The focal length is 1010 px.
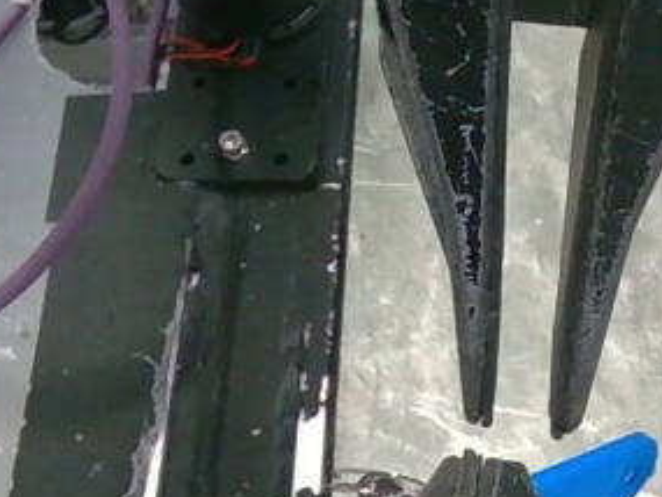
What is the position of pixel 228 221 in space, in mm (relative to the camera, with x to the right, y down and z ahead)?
(-41, -10, 446)

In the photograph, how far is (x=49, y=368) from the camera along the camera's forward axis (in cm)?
42.4

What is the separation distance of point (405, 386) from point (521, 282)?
6.6cm

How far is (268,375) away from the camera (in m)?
0.410

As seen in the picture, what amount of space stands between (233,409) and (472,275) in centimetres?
26.0

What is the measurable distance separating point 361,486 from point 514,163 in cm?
15.7

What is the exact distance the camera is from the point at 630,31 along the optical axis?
0.136 m

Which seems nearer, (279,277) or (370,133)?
(279,277)

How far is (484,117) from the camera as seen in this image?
0.147 meters

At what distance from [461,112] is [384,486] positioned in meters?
0.259

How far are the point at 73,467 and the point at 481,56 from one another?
0.305 meters

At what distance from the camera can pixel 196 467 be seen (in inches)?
15.51

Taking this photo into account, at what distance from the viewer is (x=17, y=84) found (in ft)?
1.632

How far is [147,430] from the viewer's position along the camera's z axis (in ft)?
1.320

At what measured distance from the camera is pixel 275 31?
0.472 meters

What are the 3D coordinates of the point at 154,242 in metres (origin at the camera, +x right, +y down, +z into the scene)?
(-0.071, -0.001, 0.444)

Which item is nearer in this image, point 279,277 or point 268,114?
point 279,277

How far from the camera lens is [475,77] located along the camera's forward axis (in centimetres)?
14.4

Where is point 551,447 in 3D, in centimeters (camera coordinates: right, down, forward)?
(8.5, 7.6, 37.7)
